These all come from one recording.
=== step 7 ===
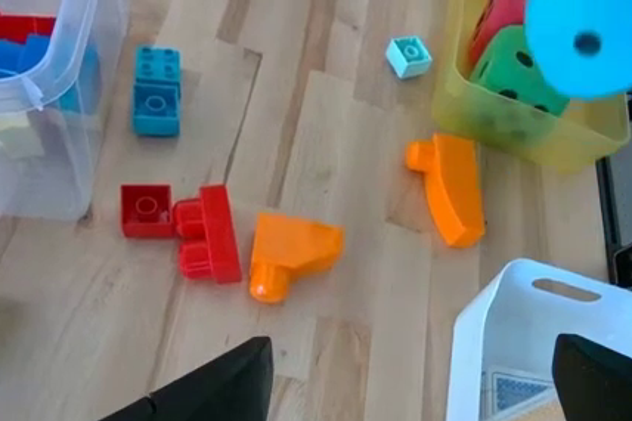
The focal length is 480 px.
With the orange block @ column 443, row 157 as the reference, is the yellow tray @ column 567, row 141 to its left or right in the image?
right
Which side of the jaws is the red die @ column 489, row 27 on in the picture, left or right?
right
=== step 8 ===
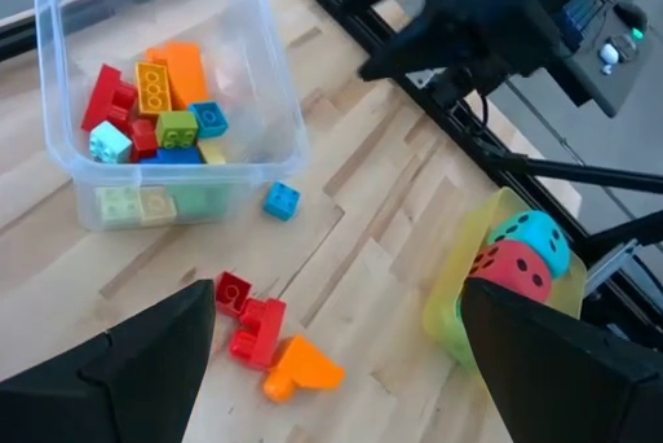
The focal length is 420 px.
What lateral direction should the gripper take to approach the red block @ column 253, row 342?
left
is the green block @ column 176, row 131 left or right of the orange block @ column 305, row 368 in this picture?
left
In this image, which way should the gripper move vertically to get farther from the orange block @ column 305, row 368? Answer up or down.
up
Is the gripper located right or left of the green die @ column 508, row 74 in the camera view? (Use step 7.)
left
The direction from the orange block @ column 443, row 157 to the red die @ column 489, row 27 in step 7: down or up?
up
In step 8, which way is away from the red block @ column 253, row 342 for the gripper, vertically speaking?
up
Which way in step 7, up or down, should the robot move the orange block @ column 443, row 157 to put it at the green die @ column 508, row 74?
up
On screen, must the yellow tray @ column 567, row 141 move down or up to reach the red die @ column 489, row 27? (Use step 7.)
up
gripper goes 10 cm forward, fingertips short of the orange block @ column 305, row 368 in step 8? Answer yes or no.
yes
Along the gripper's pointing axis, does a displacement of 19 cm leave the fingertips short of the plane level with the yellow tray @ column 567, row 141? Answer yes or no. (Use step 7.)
yes
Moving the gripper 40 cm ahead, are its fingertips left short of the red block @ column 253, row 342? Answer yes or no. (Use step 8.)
no
